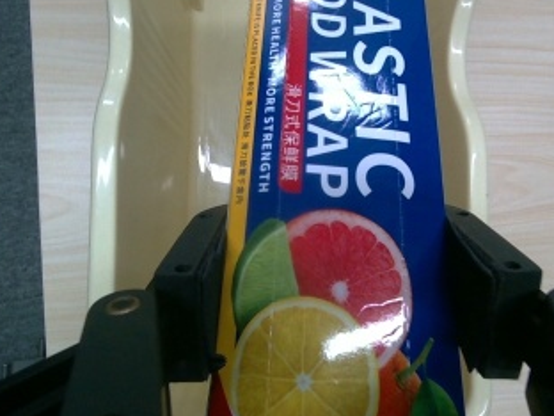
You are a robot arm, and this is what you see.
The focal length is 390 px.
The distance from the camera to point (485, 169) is 6.6 in.
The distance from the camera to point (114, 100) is 6.4 in.
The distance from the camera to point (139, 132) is 7.3 in.
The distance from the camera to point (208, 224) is 3.6 in.
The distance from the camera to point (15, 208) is 40.4 in.
